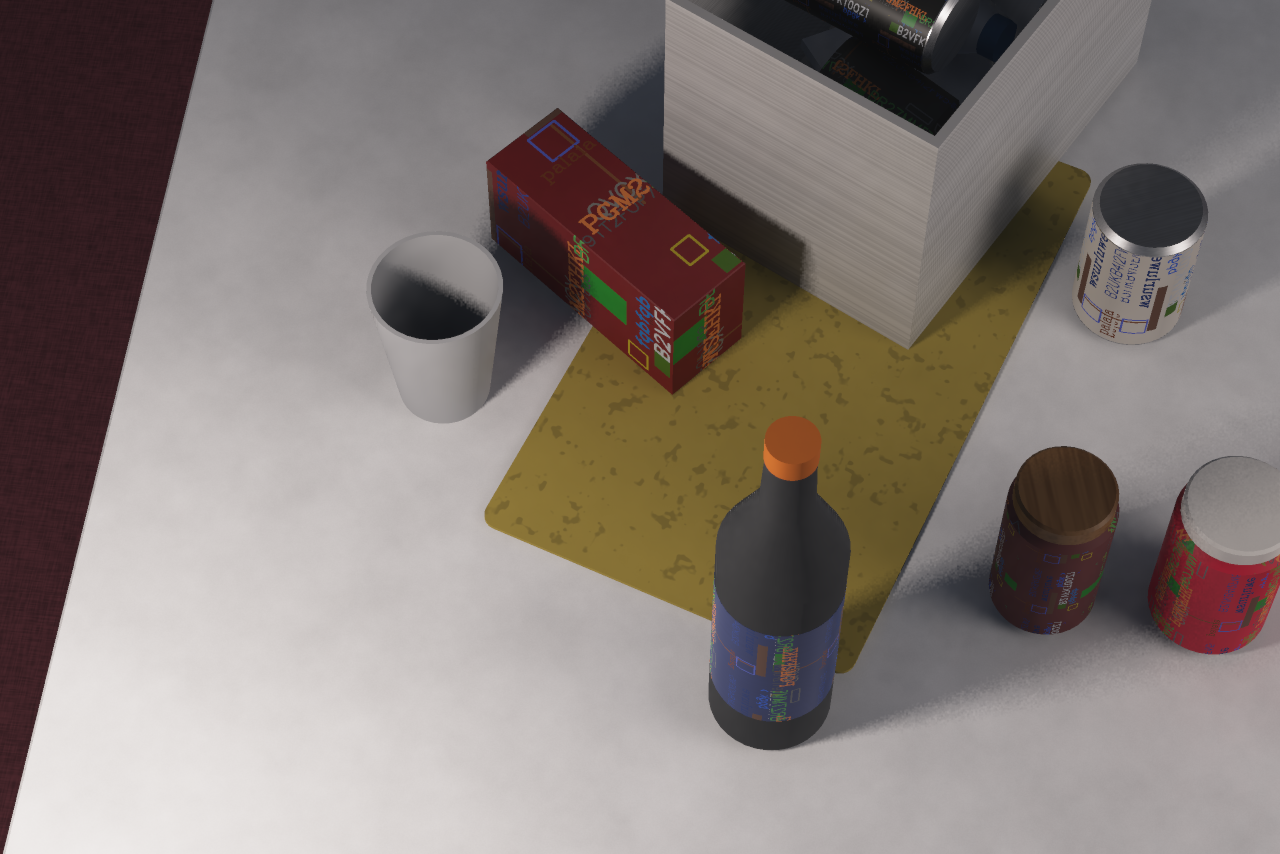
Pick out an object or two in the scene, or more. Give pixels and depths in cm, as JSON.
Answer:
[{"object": "cup", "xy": [438, 306], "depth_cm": 186.8}, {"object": "bottle", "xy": [778, 598], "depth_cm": 158.7}]

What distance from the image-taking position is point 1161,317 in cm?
188.1

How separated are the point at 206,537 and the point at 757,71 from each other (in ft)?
1.503

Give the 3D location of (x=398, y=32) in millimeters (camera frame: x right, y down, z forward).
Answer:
(-173, -282, 2047)

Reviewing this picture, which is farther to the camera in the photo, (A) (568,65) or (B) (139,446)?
(A) (568,65)

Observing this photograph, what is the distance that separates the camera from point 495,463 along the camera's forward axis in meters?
1.859

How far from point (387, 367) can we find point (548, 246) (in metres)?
0.134

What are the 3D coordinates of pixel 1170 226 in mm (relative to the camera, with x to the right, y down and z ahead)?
(338, -128, 1824)

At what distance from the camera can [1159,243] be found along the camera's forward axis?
181.7 cm

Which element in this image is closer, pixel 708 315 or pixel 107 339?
pixel 708 315

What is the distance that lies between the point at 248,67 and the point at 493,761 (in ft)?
1.874

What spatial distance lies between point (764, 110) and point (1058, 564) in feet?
1.120

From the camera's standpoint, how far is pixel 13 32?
2.933 meters

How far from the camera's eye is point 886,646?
1.789 metres

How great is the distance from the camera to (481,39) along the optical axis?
2044 mm

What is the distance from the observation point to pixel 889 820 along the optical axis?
5.666ft

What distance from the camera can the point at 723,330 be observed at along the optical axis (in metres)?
1.876
